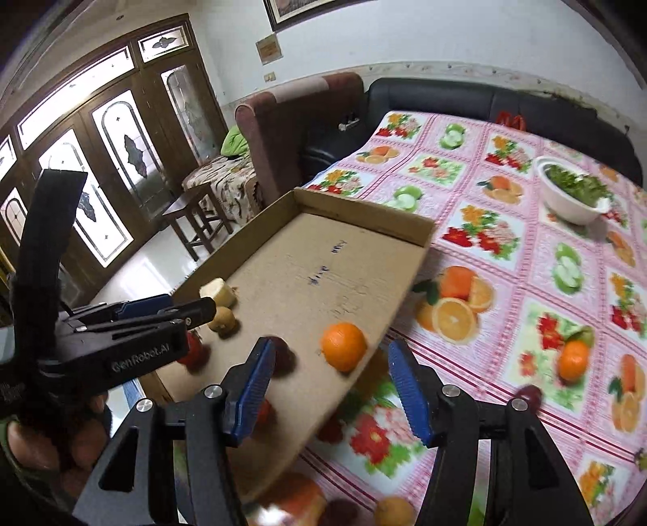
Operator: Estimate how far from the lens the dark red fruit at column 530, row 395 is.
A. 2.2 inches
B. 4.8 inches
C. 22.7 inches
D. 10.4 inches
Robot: B. 4.8 inches
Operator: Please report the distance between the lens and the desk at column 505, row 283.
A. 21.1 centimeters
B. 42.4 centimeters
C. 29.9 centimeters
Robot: A. 21.1 centimeters
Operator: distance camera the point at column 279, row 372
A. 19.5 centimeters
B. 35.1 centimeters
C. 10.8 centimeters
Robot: A. 19.5 centimeters
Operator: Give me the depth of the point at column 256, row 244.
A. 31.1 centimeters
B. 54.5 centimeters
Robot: A. 31.1 centimeters
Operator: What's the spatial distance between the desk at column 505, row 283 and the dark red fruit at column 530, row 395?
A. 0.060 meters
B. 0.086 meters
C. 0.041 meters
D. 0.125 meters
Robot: D. 0.125 meters
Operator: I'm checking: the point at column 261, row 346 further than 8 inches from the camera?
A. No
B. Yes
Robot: A. No
